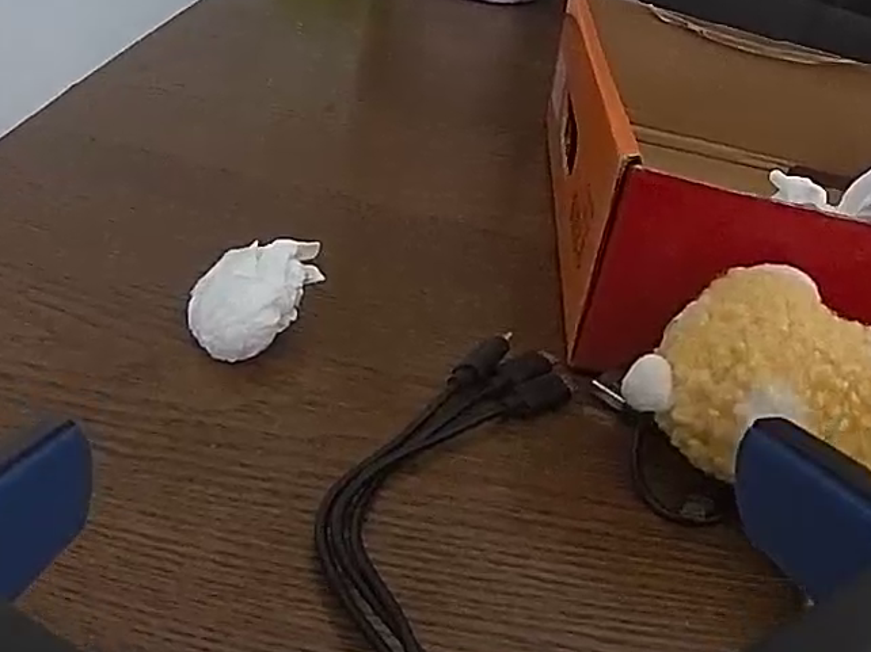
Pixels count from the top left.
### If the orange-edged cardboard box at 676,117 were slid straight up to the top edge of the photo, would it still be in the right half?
Yes

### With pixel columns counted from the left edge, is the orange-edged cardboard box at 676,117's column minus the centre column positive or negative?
Positive

